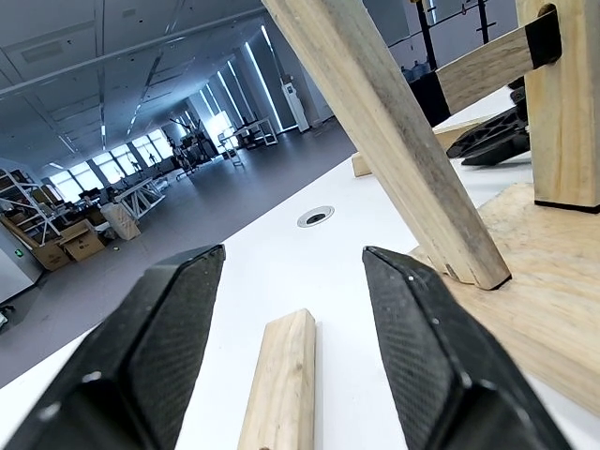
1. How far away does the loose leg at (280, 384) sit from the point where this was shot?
about 16.7 centimeters
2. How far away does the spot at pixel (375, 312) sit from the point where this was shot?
about 8.5 centimeters
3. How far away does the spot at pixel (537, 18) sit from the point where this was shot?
about 15.4 centimeters
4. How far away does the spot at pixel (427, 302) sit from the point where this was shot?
about 5.8 centimeters
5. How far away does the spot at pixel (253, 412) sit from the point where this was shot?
about 16.1 centimeters
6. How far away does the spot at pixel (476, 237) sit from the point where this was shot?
about 14.4 centimeters
